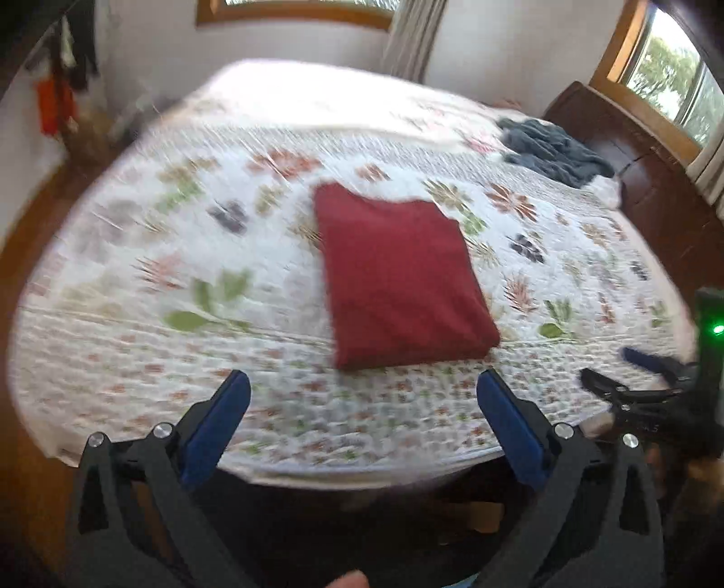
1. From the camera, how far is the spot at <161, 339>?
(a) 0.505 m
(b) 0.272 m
b
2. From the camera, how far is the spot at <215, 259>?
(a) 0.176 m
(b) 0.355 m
b
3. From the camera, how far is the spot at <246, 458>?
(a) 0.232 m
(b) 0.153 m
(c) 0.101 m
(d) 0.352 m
a
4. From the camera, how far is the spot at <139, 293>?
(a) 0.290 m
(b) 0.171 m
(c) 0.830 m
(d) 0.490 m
a
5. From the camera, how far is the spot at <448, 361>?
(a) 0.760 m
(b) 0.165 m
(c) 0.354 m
c
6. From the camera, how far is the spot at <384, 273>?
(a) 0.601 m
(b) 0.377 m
b
